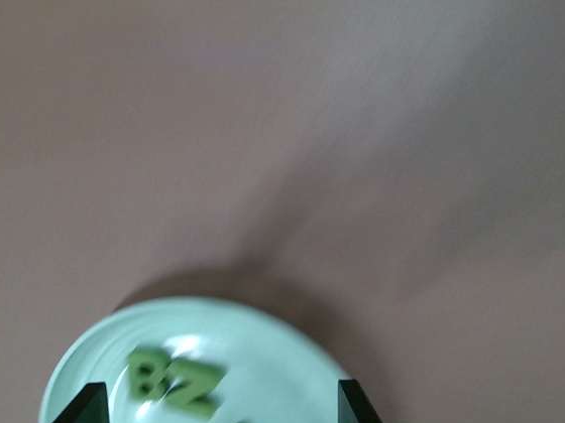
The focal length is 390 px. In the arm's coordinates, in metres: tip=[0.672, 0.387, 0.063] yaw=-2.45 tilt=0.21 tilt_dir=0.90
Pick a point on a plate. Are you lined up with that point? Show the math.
Plate: pixel (277, 387)
Going straight down, the gripper lands at: (248, 337)
Error right in the picture ≈ 0.016 m
Error up in the picture ≈ -0.032 m
Picture right, in the arm's axes = (cos(yaw), sin(yaw)) = (cos(-2.45), sin(-2.45)) = (-0.770, -0.638)
Picture up, in the arm's axes = (-sin(yaw), cos(yaw)) = (0.638, -0.770)
Move = error right × picture right + error up × picture up = 0.016 × (-0.770, -0.638) + (-0.032) × (0.638, -0.770) = (-0.033, 0.014) m
Target = tip + move = (0.672, 0.387) + (-0.033, 0.014) = (0.639, 0.401) m
Distance to move = √((-0.033)² + 0.014²) = 0.036 m
Lined up (within 0.02 m)? 0.036 ≥ 0.02, so no
